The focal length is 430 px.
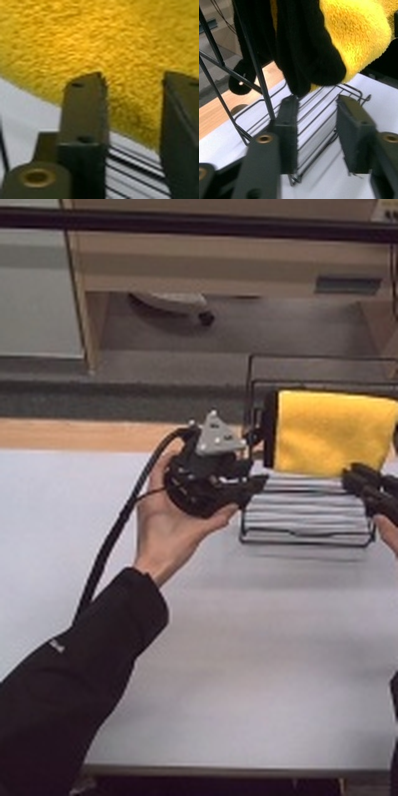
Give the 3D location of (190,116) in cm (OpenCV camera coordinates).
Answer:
(1.7, 0.3, 8.2)

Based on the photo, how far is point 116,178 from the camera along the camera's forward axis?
361 millimetres

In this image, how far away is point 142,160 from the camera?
375 mm

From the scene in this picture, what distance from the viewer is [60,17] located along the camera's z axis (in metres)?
0.135

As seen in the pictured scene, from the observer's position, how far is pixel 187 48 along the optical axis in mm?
108

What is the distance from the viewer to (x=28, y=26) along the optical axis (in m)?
0.138

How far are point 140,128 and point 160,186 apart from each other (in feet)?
0.808

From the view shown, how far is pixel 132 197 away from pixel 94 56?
0.234 metres

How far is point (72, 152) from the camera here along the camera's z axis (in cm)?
7.6

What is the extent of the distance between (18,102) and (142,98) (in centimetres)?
33.7

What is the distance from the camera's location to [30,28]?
0.138m

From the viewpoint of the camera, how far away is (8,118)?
1.381 feet

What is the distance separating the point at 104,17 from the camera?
13.1 cm

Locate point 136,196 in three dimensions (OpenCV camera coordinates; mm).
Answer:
(29, 76, 346)

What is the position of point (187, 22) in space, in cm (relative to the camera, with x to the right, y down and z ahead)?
(2.4, -2.1, 11.6)
